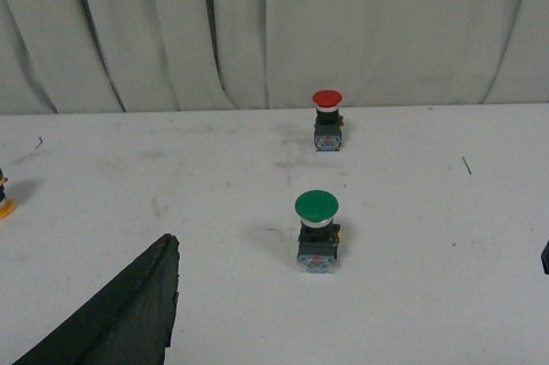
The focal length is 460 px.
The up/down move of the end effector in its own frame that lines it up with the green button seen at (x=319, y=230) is 20 cm down.
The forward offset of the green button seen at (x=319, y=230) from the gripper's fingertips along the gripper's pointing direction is 23 cm.
